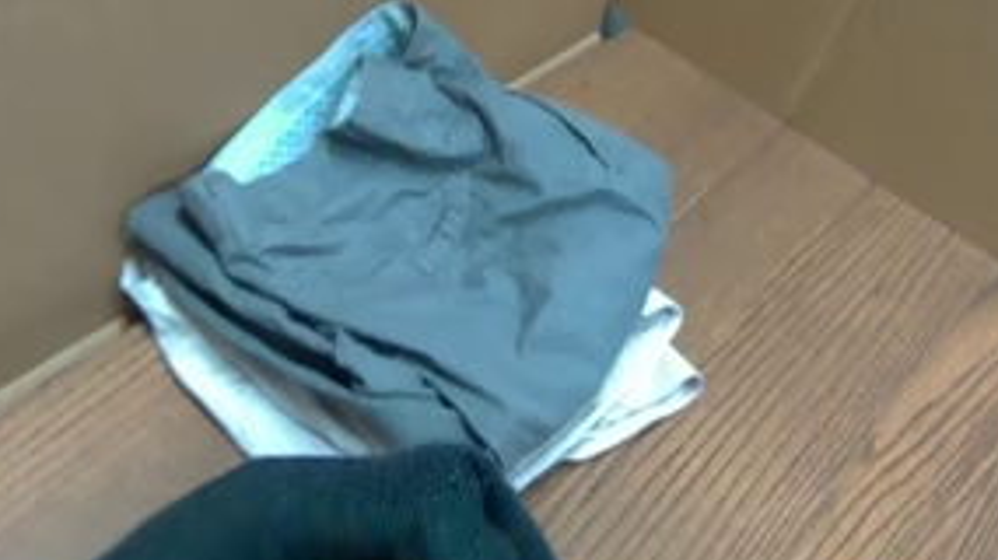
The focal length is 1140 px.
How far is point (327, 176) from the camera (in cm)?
71.2
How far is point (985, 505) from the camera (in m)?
0.73
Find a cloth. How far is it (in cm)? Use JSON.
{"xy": [407, 246], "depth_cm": 69.1}
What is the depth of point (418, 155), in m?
0.72
